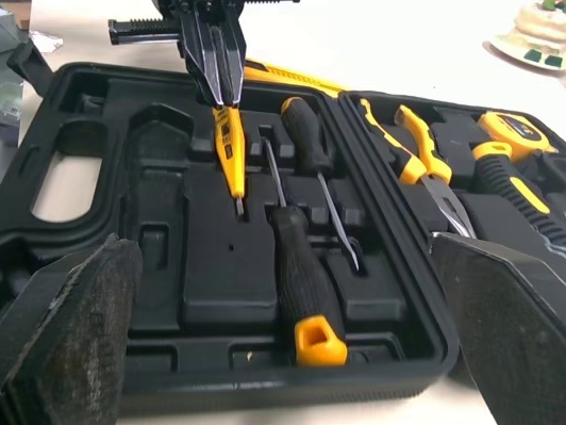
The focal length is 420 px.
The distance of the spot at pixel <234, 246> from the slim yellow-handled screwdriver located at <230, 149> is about 0.072 meters.
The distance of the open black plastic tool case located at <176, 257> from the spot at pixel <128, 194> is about 0.044 meters.
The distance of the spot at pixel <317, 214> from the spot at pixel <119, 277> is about 0.159 meters.
